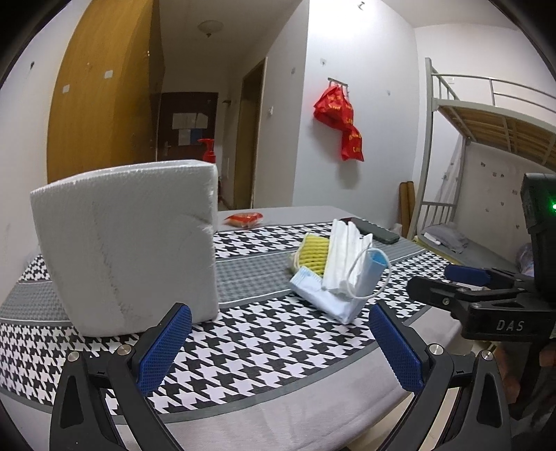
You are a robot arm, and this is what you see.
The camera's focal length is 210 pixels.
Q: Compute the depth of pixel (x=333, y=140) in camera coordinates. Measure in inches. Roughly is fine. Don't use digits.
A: fifty-nine inches
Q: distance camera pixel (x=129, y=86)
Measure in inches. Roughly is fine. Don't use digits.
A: thirty-nine inches
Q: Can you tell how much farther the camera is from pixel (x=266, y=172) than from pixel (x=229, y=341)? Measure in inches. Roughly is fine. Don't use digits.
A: sixty-eight inches
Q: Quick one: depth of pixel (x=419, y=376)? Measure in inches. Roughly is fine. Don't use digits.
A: two inches
